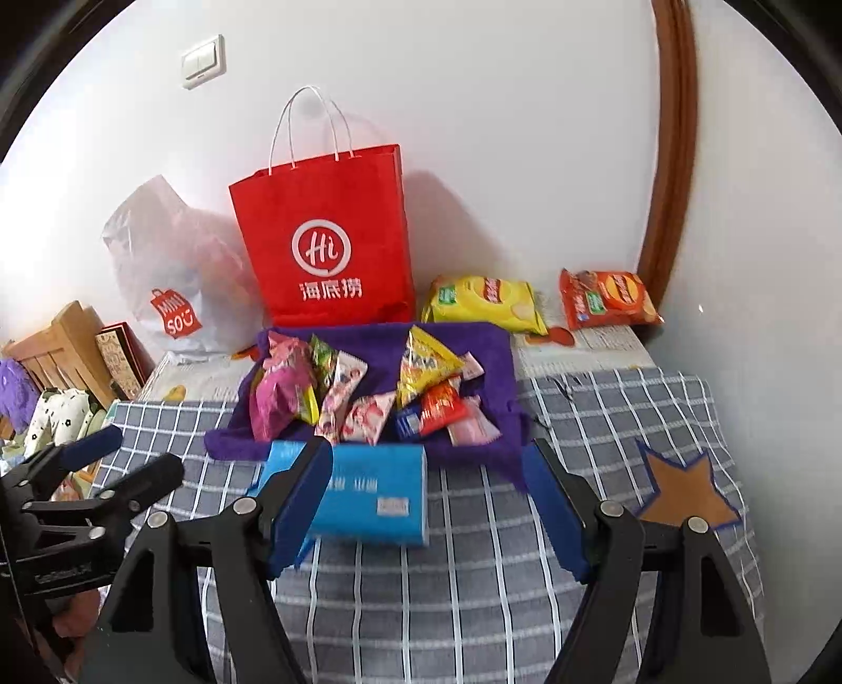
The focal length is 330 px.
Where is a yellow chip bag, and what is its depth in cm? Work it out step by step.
Pixel: (472, 298)
Endpoints: (430, 297), (536, 309)
Size in the image = √((536 - 430)² + (309 - 297)²) = 107 px
Physical size ≈ 16.8 cm
Depth = focal length × physical size / size in the image = 330 × 16.8 / 107 = 51.8 cm
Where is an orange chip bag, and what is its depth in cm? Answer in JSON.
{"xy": [594, 298], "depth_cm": 48.9}
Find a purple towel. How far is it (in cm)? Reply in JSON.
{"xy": [381, 343], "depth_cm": 46.4}
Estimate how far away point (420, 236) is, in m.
0.518
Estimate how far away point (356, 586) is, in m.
0.233
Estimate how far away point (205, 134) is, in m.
0.353
